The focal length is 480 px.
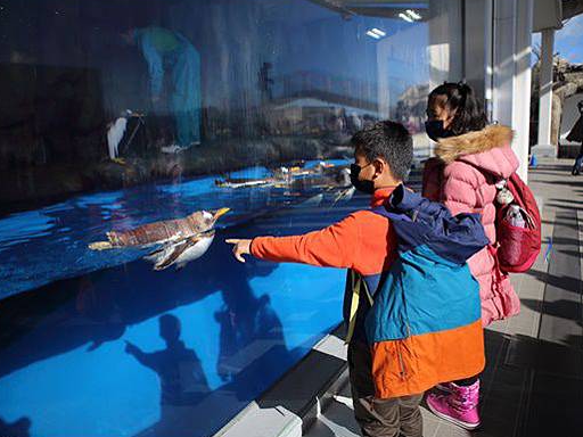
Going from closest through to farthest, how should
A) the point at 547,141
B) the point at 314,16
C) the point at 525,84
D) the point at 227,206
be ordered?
the point at 227,206, the point at 314,16, the point at 525,84, the point at 547,141

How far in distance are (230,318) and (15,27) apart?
192cm

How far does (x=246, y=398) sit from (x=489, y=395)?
1.26m

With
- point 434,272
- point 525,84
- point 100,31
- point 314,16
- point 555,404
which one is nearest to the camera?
point 434,272

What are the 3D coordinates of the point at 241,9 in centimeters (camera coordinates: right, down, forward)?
(-31, -129, 295)

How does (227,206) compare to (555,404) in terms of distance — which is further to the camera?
(227,206)

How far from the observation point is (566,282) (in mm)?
4055

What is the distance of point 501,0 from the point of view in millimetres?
5970

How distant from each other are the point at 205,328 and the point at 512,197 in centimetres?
174

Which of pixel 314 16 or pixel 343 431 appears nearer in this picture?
pixel 343 431

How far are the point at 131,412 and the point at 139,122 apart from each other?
54.3 inches

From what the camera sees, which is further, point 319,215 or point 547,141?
point 547,141

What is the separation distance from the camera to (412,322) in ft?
5.24

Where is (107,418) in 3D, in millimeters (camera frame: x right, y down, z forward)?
(-847, 920, 2179)

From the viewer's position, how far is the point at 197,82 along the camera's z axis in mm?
2520

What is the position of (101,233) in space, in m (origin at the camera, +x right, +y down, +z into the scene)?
(-0.80, 0.07, 2.00)

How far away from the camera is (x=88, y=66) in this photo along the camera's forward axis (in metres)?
1.92

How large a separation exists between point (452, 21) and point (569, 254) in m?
3.09

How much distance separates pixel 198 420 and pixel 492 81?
5.54 meters

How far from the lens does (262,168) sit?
10.4 feet

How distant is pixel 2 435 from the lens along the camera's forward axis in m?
1.82

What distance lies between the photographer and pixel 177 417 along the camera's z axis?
7.90ft

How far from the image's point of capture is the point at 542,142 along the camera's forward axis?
58.6 feet
